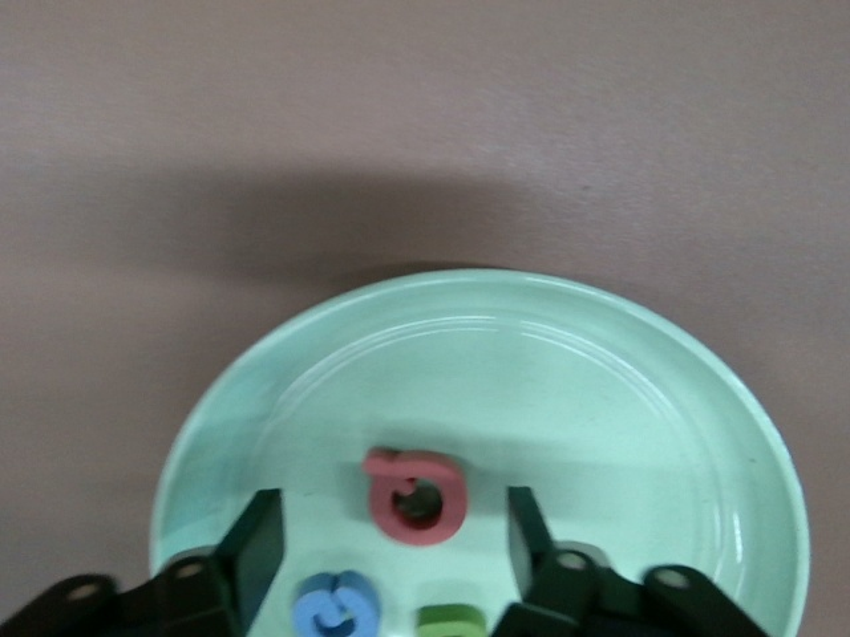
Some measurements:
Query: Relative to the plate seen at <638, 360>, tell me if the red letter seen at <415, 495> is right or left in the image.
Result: left
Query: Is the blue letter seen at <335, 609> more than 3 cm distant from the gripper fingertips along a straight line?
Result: Yes
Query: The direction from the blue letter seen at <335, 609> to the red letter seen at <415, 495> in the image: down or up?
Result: up
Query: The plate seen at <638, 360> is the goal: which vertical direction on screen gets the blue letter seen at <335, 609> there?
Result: up
